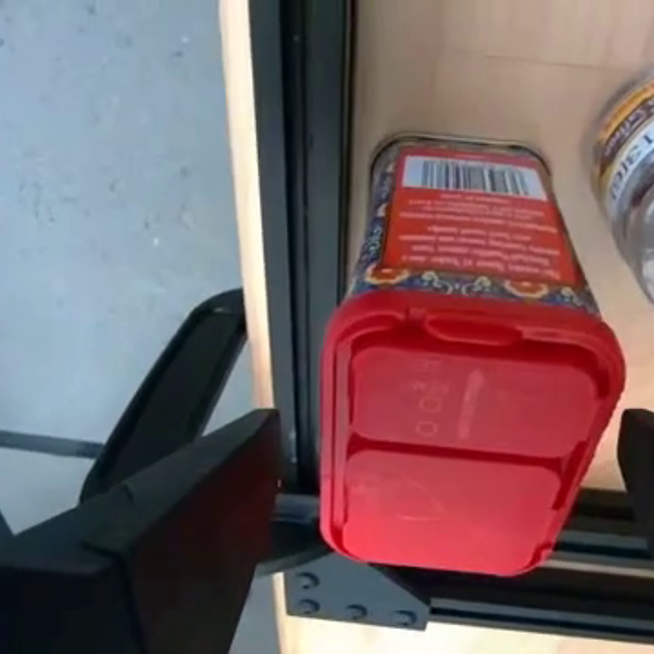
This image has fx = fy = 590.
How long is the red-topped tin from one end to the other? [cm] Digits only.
9.4
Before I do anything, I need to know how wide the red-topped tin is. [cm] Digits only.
4.4
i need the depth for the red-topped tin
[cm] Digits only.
8.3
